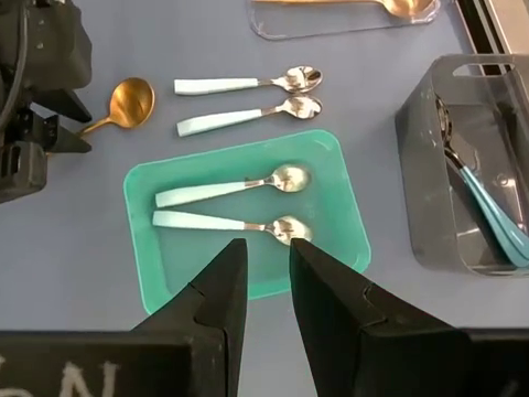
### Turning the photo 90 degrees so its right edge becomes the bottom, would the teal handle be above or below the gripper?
below

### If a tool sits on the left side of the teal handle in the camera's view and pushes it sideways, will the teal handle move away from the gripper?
yes

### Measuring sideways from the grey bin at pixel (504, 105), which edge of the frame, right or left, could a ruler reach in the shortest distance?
right

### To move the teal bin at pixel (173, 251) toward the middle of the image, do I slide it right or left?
right

